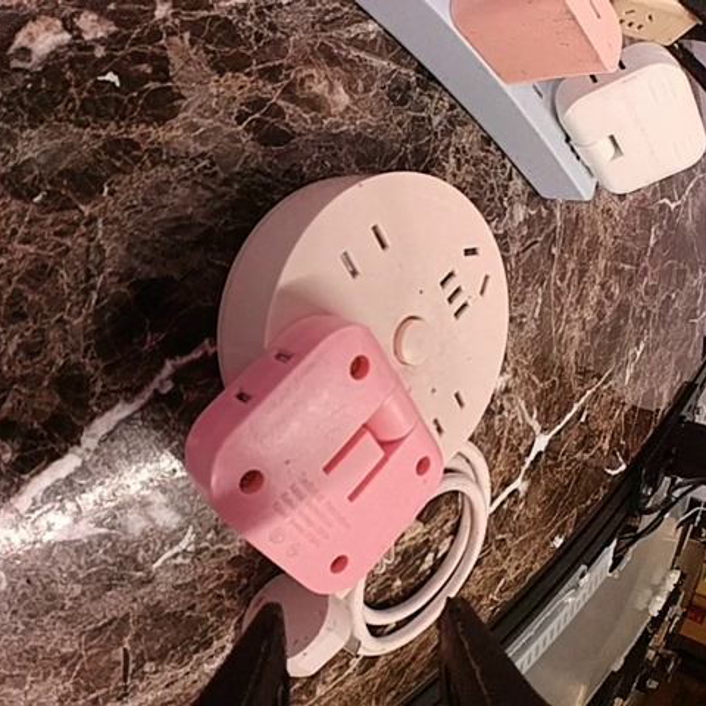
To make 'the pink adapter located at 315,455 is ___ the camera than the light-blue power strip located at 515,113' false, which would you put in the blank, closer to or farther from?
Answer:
farther from
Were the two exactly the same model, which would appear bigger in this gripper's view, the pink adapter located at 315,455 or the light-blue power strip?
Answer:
the pink adapter
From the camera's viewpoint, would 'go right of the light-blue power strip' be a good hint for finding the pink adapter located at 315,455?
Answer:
no
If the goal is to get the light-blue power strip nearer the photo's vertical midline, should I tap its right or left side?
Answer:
right
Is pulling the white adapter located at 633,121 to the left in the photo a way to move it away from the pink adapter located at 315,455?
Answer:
no
